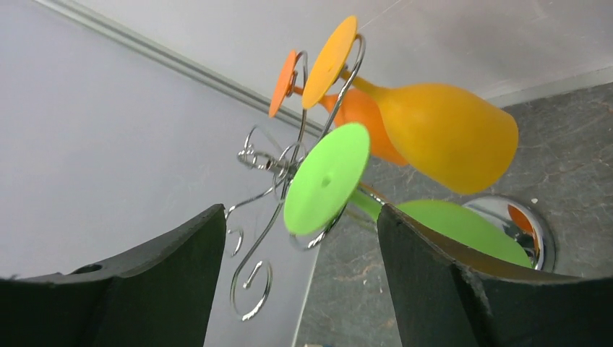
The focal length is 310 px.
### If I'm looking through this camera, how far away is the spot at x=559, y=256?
35.4 centimetres

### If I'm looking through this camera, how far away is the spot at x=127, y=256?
8.5 centimetres

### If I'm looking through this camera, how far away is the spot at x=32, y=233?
57.1 centimetres

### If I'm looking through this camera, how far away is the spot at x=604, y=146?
35.5 centimetres

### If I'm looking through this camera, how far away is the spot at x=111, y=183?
63.6 centimetres

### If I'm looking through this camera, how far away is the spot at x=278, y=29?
51.5 centimetres

